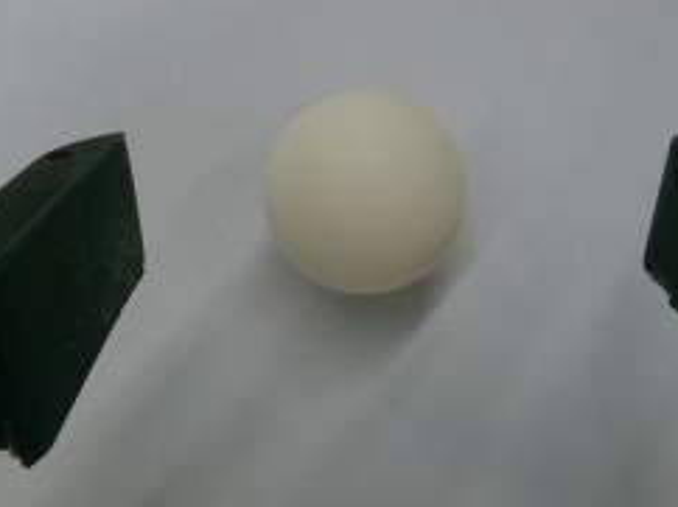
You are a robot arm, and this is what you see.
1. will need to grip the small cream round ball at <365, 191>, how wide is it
Around 3.8cm, I'd say.
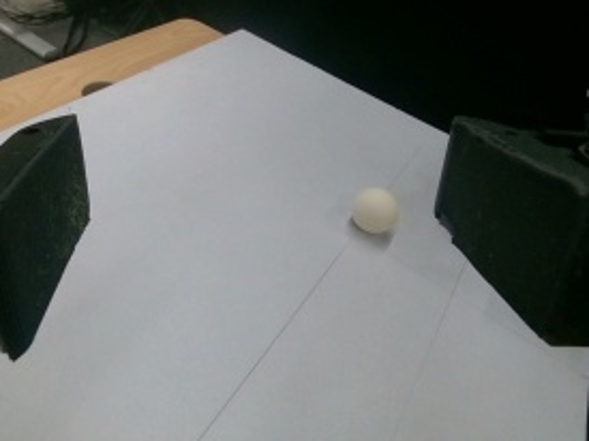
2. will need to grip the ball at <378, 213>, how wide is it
Around 3.9cm, I'd say.
